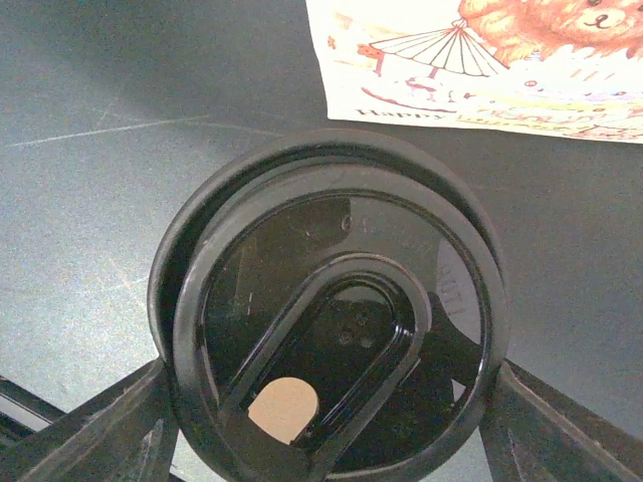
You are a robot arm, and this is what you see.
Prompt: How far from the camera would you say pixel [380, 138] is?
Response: ~3.5 inches

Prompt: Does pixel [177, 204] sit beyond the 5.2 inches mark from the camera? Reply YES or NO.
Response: YES

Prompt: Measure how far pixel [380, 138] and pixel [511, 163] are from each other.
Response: ~6.4 inches

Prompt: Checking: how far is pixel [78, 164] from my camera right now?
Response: ~8.7 inches

